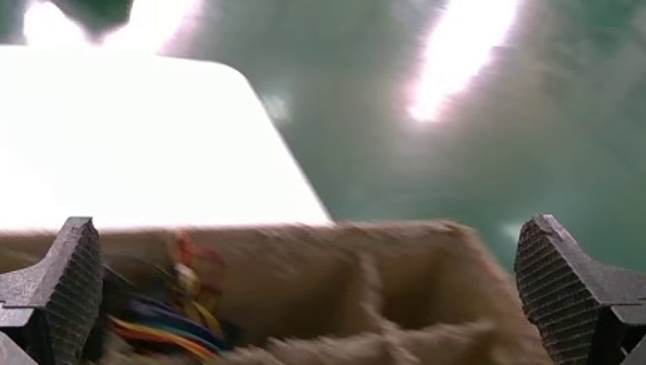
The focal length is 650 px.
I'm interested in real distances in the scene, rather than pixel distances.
Euclidean the point at column 91, row 11–the point at column 176, row 93 ... 1.897 metres.
nearer item, the point at column 176, row 93 vs the point at column 126, row 3 ... The point at column 176, row 93.
the point at column 105, row 145 depth value ... 0.884 metres.
the point at column 91, row 11 z distance from camera ... 2.691 metres.
the point at column 343, row 362 depth ... 0.421 metres.
measured depth of the point at column 603, row 249 ... 2.731 metres.
